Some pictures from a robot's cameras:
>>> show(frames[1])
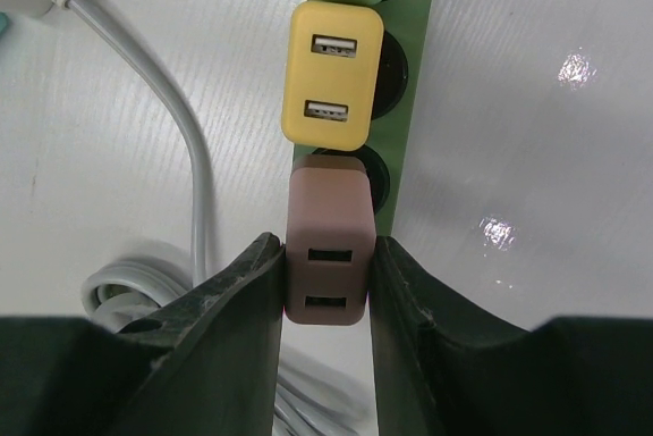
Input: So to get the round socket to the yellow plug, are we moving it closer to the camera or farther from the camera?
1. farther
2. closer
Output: 2
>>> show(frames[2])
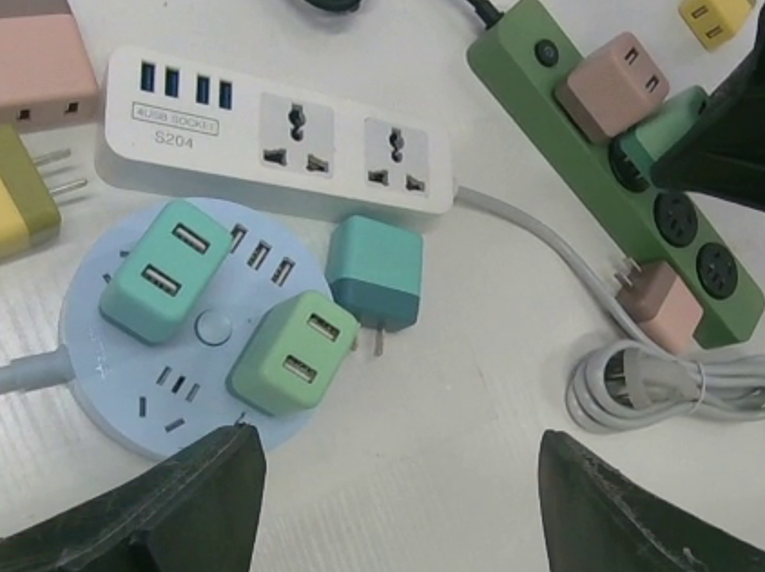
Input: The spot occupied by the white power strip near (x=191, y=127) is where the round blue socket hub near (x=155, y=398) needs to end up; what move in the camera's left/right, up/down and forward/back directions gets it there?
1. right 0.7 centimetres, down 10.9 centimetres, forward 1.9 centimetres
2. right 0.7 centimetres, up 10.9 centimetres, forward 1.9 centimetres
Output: 2
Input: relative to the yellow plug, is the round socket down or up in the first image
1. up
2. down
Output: 2
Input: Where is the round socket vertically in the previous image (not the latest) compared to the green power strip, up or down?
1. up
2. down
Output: 2
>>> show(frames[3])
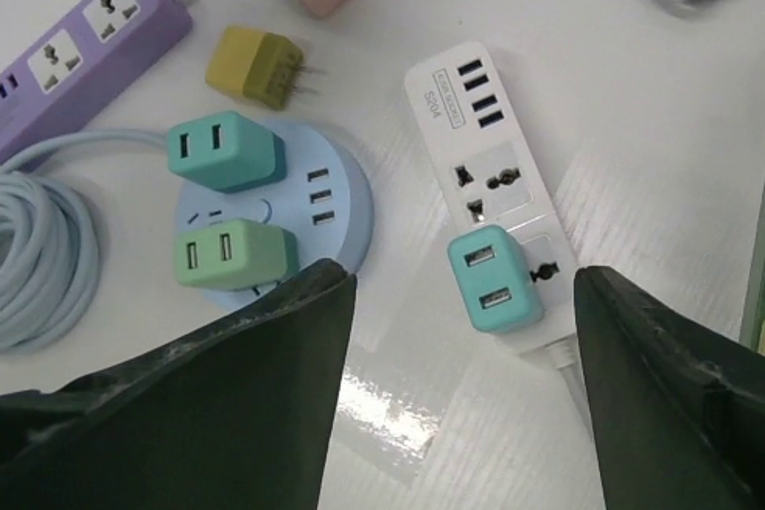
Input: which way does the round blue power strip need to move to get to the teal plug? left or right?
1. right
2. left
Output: 1
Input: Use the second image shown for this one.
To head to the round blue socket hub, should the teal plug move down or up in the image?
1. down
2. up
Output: 1
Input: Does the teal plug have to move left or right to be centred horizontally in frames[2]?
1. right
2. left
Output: 1
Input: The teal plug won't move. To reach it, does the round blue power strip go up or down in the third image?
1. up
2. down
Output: 2
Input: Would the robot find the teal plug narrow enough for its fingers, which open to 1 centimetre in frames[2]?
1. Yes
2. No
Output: 2
